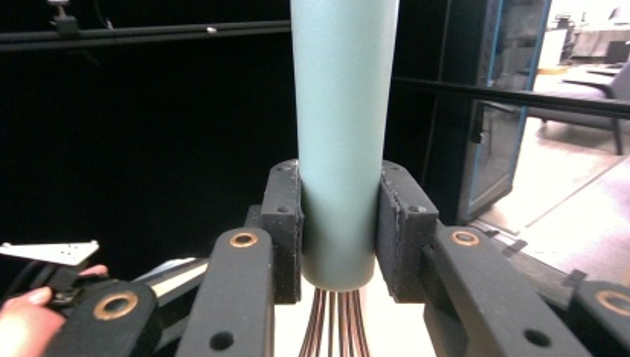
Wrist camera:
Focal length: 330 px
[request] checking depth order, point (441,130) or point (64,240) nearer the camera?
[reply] point (64,240)
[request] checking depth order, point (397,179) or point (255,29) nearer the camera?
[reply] point (397,179)
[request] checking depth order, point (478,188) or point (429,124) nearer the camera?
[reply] point (429,124)
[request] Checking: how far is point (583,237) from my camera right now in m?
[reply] 1.62 m
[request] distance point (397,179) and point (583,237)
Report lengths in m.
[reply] 2.04 m
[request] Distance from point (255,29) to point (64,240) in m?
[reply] 0.89 m
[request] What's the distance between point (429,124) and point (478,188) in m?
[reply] 0.52 m
